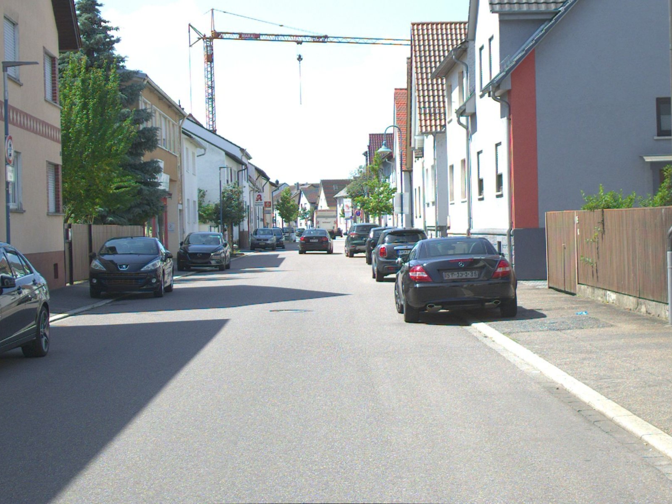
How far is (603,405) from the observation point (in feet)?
39.5

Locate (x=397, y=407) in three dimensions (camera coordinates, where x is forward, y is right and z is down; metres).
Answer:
(12.15, 0.51, 1.30)

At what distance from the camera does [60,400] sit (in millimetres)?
13148

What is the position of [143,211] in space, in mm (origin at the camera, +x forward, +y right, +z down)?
(50154, -6735, -1407)

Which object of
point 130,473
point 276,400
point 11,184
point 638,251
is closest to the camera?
point 130,473

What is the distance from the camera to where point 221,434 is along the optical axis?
10698 mm

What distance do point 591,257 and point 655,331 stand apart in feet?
28.6

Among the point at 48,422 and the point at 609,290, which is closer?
the point at 48,422

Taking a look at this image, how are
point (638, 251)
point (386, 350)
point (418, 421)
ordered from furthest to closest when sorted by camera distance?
point (638, 251) → point (386, 350) → point (418, 421)

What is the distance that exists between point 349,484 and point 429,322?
1408cm

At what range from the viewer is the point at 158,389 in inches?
538

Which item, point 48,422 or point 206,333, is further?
point 206,333

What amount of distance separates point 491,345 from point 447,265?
3855 millimetres

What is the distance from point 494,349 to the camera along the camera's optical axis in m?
17.6

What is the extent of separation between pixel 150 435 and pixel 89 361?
6.55 metres

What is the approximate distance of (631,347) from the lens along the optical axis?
1682 centimetres

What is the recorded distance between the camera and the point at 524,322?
21452mm

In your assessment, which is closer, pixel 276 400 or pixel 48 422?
pixel 48 422

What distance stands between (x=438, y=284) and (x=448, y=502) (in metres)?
14.1

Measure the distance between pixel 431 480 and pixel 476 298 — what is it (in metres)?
13.5

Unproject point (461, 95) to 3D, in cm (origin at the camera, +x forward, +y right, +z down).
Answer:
(5164, 449, -557)

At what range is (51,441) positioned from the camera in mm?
10617

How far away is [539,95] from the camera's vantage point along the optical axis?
116ft
